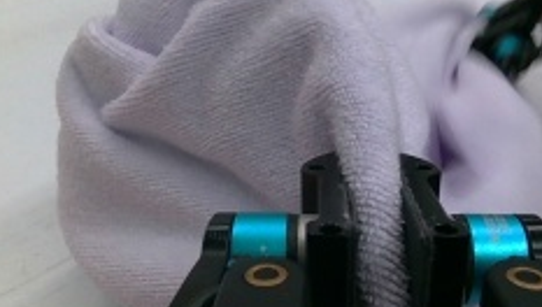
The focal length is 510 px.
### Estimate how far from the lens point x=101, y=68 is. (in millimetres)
161

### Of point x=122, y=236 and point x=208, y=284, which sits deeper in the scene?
point x=122, y=236

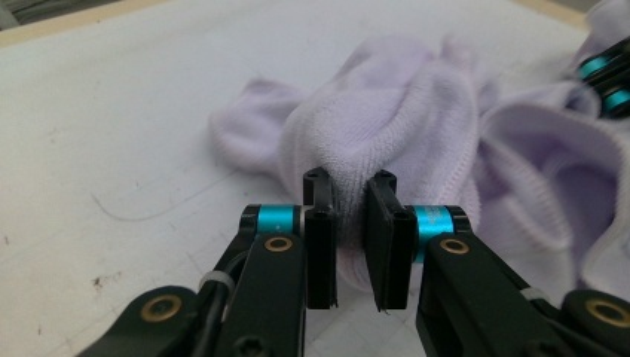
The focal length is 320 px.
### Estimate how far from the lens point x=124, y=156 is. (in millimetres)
204

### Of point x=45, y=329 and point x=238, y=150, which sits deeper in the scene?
point x=238, y=150

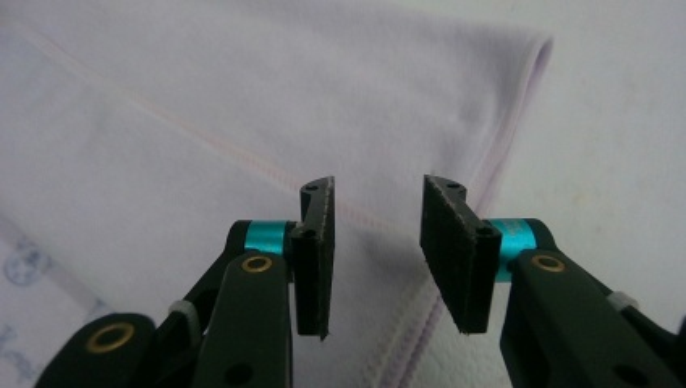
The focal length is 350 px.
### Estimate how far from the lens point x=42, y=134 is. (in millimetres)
185

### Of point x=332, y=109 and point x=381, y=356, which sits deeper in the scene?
point x=332, y=109

